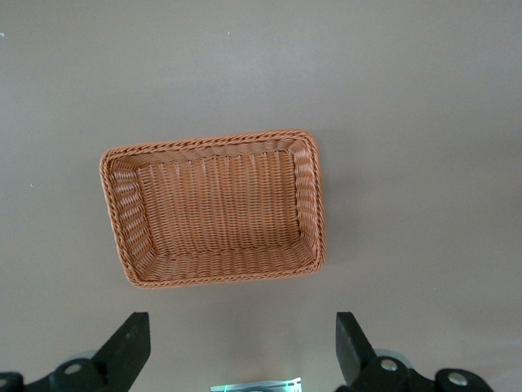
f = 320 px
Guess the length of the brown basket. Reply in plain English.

My estimate is 13.4 inches.

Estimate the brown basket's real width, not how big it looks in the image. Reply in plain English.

I'd say 9.3 inches.

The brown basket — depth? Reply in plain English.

It's about 22.2 inches away.

